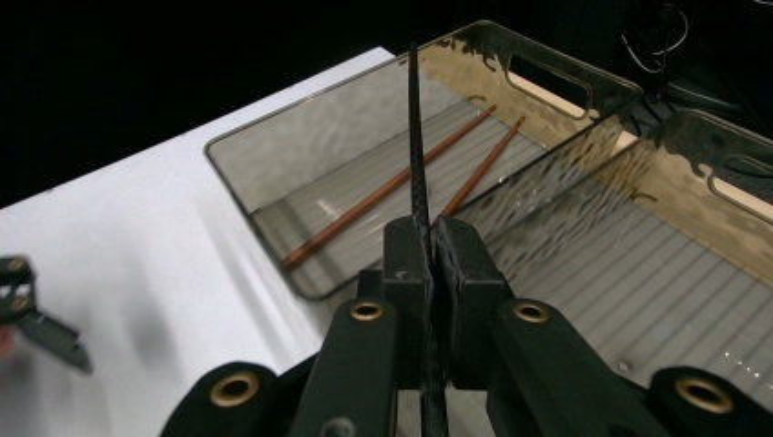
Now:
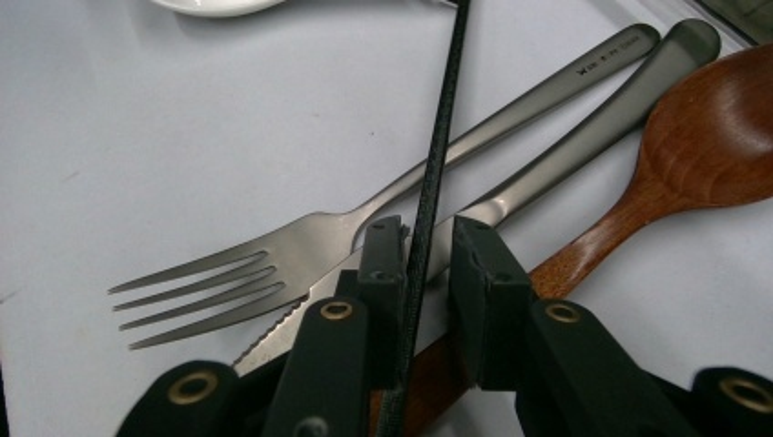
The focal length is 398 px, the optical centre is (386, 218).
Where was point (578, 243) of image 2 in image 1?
out of view
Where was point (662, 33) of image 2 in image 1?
out of view
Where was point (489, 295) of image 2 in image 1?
on the gripper
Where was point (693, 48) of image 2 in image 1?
out of view
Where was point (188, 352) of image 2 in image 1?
out of view
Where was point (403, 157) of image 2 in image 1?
out of view
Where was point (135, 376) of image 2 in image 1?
out of view
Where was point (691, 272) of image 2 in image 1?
out of view
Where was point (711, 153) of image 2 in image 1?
out of view
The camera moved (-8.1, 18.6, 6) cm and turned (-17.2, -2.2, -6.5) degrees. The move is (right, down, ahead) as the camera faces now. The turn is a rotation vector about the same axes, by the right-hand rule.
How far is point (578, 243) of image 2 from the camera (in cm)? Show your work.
Match in image 1: out of view, so can't triangulate
Estimated depth ≈ 10.6 cm
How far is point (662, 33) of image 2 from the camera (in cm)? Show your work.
Match in image 1: out of view, so can't triangulate
Estimated depth ≈ 14.4 cm
